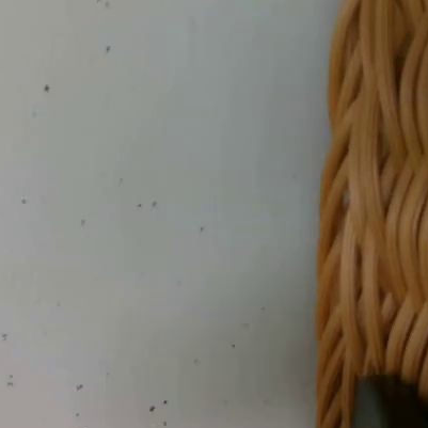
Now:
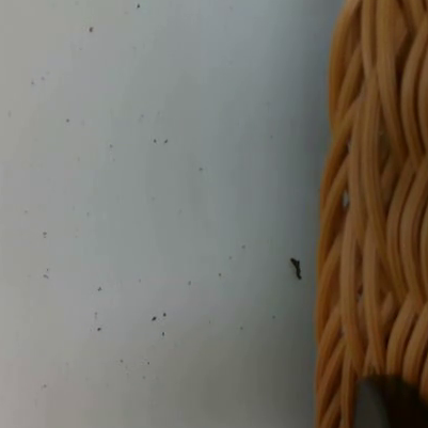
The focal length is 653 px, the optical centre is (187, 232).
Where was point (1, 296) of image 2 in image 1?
out of view
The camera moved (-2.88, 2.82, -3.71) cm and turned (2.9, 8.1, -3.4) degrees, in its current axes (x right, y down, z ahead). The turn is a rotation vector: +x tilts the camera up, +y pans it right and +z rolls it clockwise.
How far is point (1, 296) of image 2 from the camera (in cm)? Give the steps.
Same point in image 1: out of view, so can't triangulate
Depth ≈ 17.5 cm
